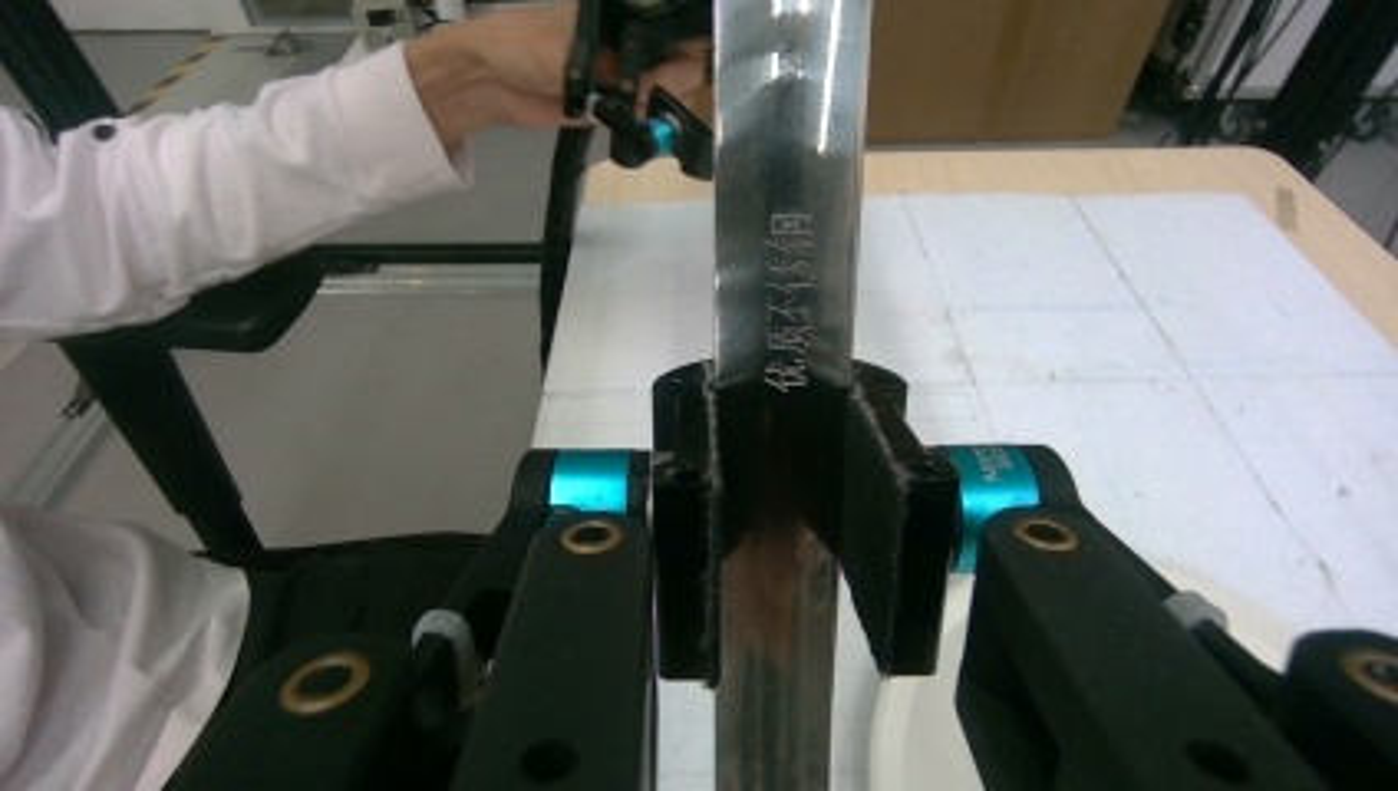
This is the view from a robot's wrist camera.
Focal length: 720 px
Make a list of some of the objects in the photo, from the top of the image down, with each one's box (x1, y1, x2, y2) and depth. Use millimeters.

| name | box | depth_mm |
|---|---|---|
| brown cardboard box | [867, 0, 1167, 145] | 1871 |
| black chair | [0, 0, 320, 550] | 494 |
| white round plate | [867, 570, 1289, 791] | 266 |

